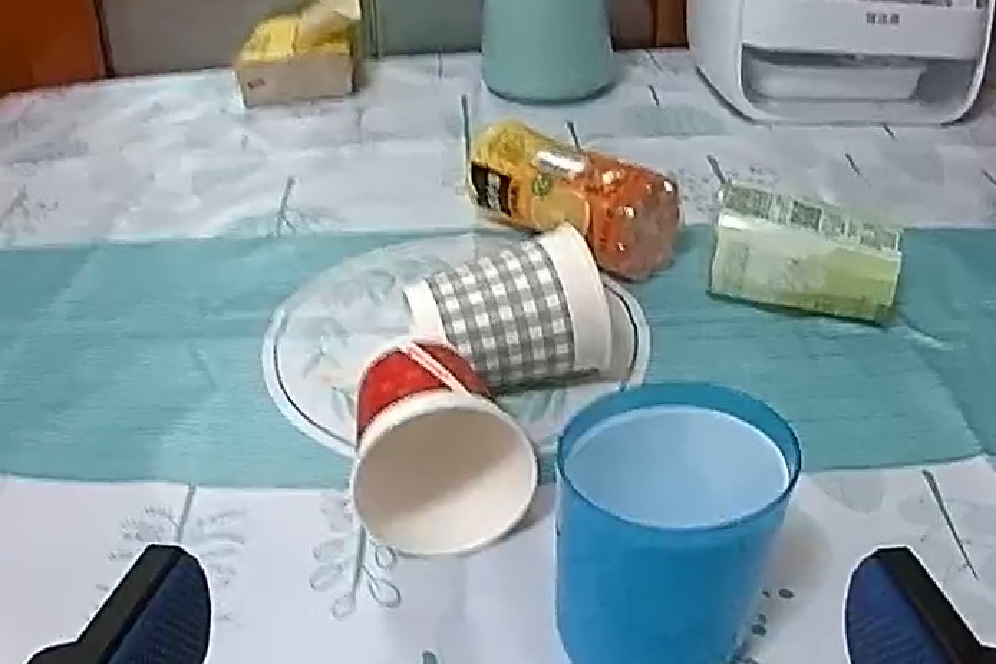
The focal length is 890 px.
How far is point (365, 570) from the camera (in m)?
0.34
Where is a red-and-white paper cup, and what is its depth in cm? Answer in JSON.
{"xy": [439, 448], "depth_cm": 33.2}
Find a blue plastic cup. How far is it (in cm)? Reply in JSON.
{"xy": [673, 538], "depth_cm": 23.3}
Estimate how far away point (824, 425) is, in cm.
40.9
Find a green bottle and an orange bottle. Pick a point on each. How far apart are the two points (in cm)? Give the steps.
Green bottle: at (801, 254), depth: about 45.2 cm
Orange bottle: at (580, 197), depth: about 49.8 cm
Difference in the image plane: about 12.0 cm
Depth difference = 49.8 - 45.2 = 4.6 cm
Straight-line distance = sqrt(difference in the image plane^2 + depth difference^2) = sqrt(12.0^2 + 4.6^2) = 12.9 cm
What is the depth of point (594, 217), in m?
0.49
